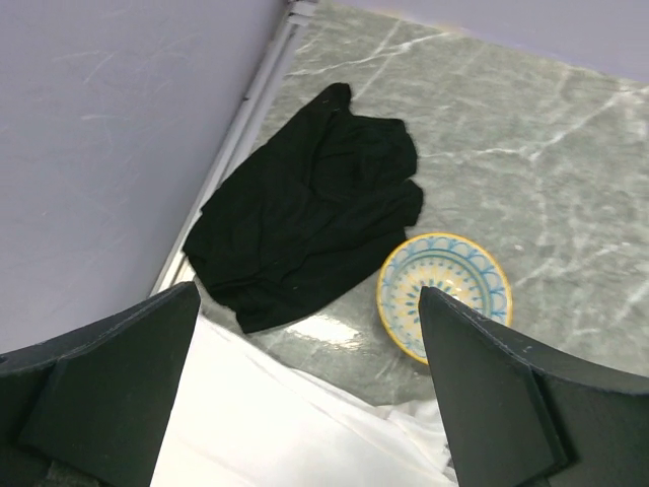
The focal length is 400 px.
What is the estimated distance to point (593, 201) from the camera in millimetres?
450

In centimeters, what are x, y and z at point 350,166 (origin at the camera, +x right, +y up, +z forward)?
(3.0, 8.7, 43.9)

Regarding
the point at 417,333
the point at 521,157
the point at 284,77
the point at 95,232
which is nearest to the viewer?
the point at 95,232

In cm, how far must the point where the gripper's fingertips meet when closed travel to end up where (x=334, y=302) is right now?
26.5

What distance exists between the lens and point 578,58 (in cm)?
50.8

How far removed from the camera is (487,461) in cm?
8.9

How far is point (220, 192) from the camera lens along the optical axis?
16.96 inches

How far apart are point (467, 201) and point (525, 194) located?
0.226 ft

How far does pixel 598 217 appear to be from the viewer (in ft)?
1.456

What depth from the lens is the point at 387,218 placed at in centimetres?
41.1

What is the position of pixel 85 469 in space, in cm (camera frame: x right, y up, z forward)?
(-4.9, -4.6, 8.1)

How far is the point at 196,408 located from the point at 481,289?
0.945ft

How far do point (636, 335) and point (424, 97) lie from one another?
13.78 inches

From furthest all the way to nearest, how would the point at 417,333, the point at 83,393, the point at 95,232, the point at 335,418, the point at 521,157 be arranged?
the point at 521,157
the point at 417,333
the point at 335,418
the point at 95,232
the point at 83,393

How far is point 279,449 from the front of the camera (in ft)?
1.135

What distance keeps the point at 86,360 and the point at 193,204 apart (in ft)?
1.353

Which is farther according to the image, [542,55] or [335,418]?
[542,55]

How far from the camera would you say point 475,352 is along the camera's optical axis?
0.317ft

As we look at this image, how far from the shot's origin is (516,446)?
7.6 cm

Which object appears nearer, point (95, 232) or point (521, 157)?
point (95, 232)

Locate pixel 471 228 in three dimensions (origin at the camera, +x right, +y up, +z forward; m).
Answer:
(0.164, 0.019, 0.438)

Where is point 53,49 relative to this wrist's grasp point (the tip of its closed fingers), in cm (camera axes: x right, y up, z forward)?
(-16.1, 13.9, 9.3)

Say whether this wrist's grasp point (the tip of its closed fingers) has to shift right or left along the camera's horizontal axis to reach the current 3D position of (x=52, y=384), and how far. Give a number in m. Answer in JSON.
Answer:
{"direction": "left", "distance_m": 0.042}

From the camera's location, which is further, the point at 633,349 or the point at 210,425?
the point at 633,349

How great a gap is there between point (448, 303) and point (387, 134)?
1.183ft

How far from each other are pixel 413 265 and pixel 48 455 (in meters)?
0.358

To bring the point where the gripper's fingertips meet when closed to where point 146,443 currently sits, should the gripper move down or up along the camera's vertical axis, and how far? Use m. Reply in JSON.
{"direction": "down", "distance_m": 0.037}
